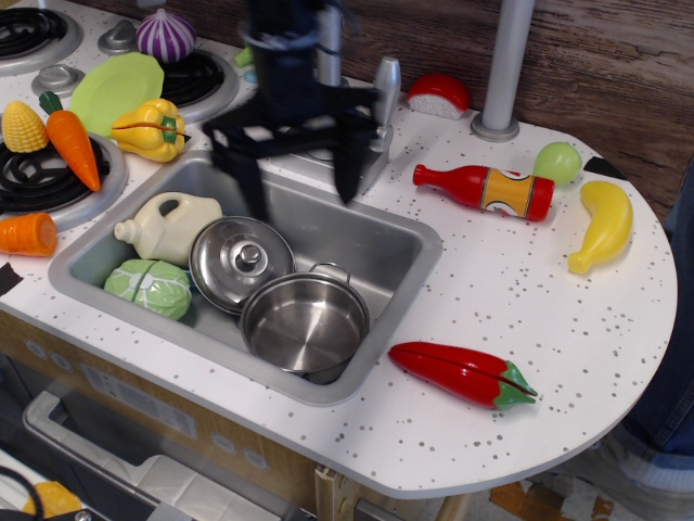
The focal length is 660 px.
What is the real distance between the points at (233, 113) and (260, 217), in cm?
6.5
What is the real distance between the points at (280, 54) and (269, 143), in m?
0.062
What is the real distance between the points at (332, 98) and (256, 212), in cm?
8.0
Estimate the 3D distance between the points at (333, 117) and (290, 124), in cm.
4.2
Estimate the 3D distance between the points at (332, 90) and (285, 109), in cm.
3.8
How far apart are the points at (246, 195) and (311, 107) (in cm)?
6.5
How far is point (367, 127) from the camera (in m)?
0.381
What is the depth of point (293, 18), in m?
0.315
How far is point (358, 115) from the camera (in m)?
0.377
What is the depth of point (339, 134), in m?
0.377
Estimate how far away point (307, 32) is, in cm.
32.8
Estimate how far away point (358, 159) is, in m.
0.382
